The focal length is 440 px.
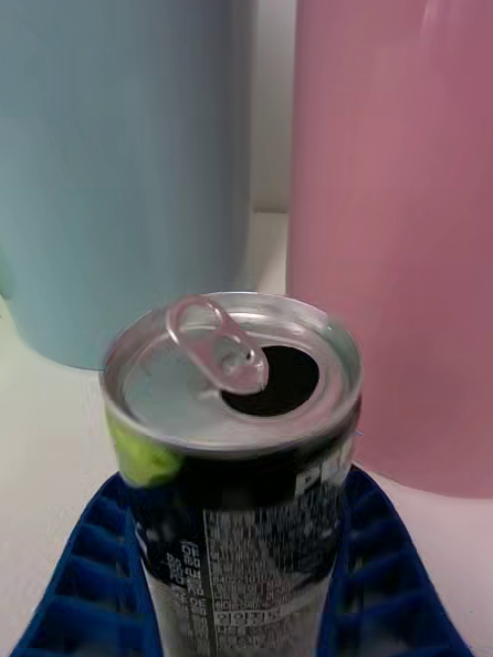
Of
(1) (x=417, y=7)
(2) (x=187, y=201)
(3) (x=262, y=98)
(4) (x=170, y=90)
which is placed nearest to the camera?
(1) (x=417, y=7)

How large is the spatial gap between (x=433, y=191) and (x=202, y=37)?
0.345 feet

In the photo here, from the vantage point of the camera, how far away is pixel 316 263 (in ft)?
0.495

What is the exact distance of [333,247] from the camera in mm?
140

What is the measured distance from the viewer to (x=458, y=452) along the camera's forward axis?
0.525 feet

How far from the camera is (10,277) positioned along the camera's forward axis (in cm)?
20.4

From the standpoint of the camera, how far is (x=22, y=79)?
140 millimetres

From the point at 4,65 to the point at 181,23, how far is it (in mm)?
60

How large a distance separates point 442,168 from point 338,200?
32 millimetres

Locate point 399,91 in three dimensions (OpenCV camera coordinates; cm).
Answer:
(3.5, -5.4, 10.0)

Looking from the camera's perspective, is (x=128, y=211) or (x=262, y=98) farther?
(x=262, y=98)

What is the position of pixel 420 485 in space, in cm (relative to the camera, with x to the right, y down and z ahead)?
(7.1, 6.4, 17.6)

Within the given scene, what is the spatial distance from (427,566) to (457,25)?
162 mm

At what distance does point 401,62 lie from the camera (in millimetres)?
96

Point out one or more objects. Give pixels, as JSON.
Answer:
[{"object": "aluminum can", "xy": [234, 462]}]

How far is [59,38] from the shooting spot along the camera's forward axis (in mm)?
135

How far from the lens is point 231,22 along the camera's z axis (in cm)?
16.2

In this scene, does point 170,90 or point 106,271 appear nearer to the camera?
point 170,90
